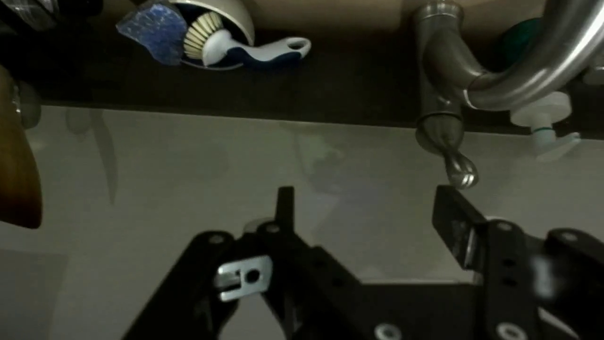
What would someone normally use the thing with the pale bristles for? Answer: It is normally used for scrubbing dishes or other dirty surfaces.
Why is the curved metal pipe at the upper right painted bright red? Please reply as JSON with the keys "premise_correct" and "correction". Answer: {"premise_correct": false, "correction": "The curved pipe isn't red; it is a silvery metal colour."}
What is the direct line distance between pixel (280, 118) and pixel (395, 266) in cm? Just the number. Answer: 25.3
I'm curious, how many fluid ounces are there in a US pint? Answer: 16 US fluid ounces
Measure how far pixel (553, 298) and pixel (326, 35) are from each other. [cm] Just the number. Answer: 41.3
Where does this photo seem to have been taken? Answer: At a sink
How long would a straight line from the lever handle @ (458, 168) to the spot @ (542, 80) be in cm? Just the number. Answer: 13.6
